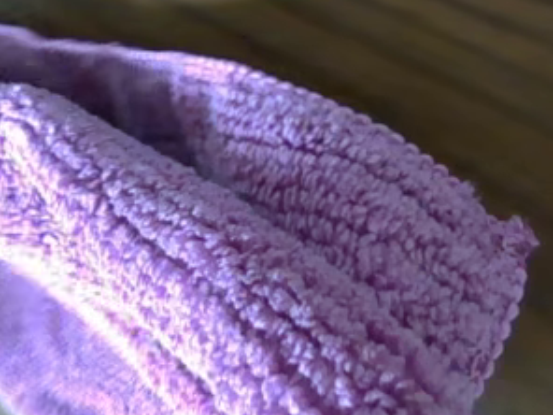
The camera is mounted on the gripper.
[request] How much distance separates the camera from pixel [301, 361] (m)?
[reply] 0.085 m.
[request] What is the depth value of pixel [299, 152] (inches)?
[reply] 4.7 in.
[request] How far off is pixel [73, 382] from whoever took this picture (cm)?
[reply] 17.3 cm.
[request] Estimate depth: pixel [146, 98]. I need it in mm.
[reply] 148 mm.
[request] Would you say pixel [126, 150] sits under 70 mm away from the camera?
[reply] No.
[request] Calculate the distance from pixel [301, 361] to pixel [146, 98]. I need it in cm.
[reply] 8.5 cm.
